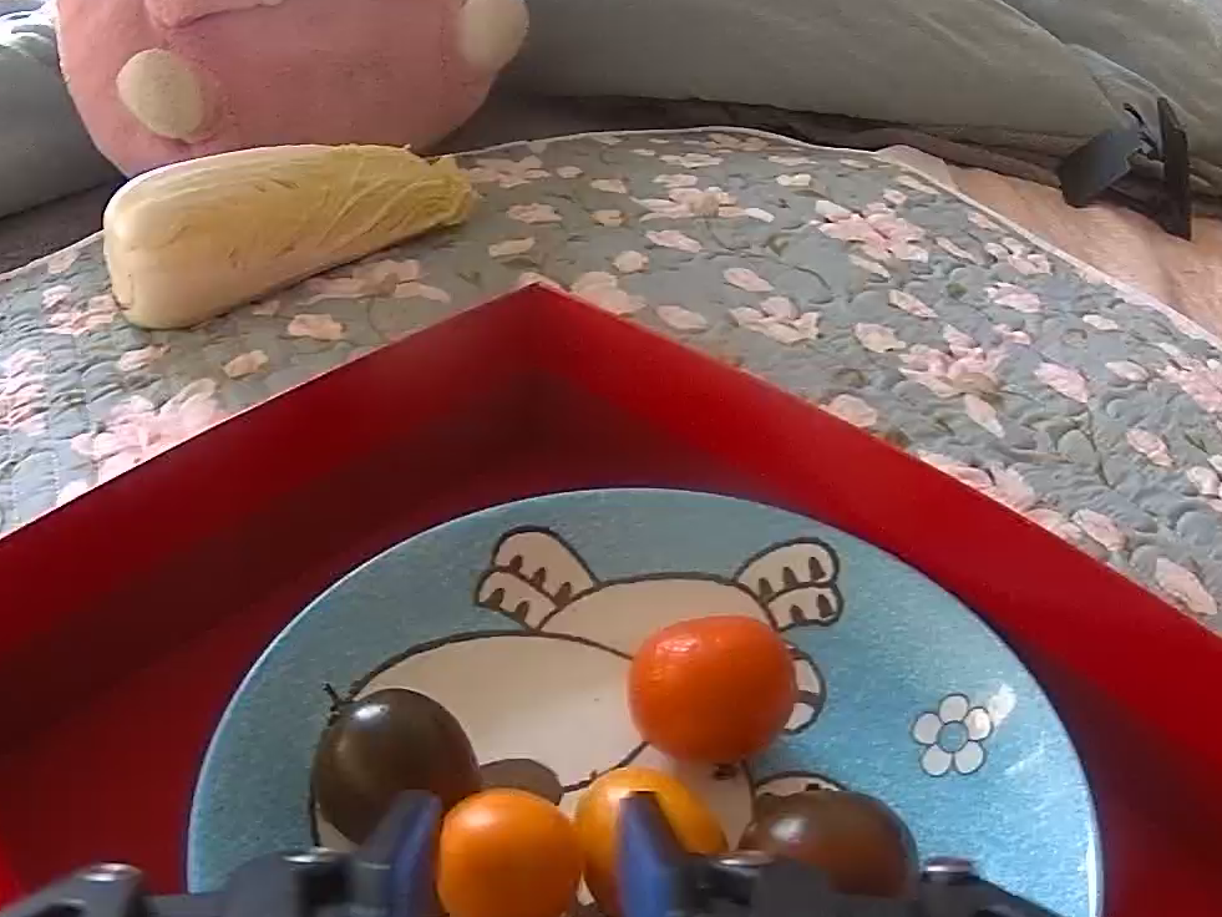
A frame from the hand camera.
Q: As seen in the photo, which lies farther from the camera: the floral quilt at (1051,408) or the plate at (518,609)?
A: The floral quilt.
Q: narrower than 1 inch, the orange fruit at (713,688)?
A: No.
Q: Could you tell me how far apart the orange fruit at (713,688) and the floral quilt at (1051,408) really are? Answer in inches. Round it. Don't use digits.
A: Ten inches.
